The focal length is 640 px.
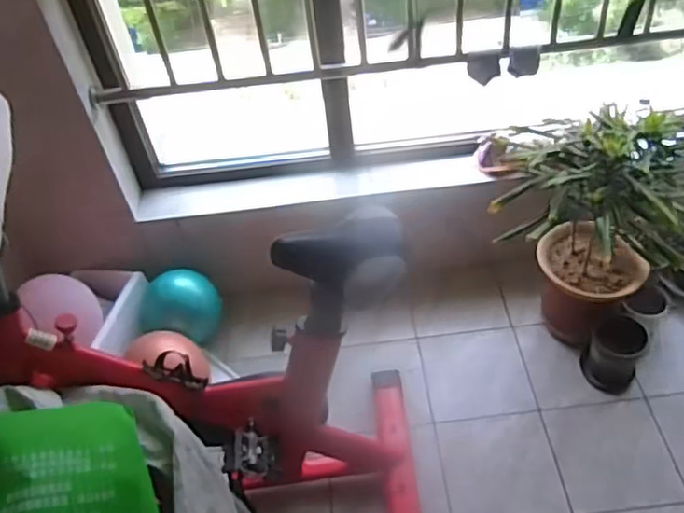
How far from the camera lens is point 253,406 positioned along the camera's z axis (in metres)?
1.35

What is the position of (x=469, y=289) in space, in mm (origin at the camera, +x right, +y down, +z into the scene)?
(414, 107, 2070)

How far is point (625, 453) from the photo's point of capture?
1.66 metres

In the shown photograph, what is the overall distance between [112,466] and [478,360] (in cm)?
117.8

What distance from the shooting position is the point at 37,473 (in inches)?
37.89

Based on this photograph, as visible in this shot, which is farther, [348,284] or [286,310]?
[286,310]

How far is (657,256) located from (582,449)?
54.4cm

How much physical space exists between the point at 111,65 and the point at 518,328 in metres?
1.38

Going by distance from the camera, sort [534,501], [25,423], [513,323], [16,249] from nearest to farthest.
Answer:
[25,423]
[534,501]
[16,249]
[513,323]

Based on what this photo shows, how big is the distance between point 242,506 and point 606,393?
3.466 feet

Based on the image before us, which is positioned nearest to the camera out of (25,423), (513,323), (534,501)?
(25,423)

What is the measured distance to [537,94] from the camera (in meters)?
1.71

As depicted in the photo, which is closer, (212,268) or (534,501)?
(534,501)

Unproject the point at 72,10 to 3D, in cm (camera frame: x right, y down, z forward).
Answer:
(-65.8, -60.1, 159.9)

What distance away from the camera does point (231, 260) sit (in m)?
2.05

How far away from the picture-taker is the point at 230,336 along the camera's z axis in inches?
79.35

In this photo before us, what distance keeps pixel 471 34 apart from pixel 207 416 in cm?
116.0

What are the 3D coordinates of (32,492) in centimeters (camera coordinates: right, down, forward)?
(-44.7, 34.1, 94.7)

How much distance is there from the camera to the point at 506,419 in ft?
5.74

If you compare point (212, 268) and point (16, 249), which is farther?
point (212, 268)

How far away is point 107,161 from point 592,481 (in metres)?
1.53

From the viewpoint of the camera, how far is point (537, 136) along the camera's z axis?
1.76m

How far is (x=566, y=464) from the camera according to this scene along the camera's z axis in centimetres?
166.2
